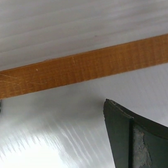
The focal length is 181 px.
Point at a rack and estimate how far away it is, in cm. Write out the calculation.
Position in the image: (53, 76)
Endpoints: (51, 59), (57, 86)
Size in pixels = √((57 − 51)² + (86 − 59)²) = 28 px
True size ≈ 2.2 cm
Depth = focal length × true size / size in pixels = 181 × 2.2 / 28 = 14.2 cm
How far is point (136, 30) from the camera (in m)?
0.141
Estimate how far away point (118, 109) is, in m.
0.115
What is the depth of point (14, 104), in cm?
15.0
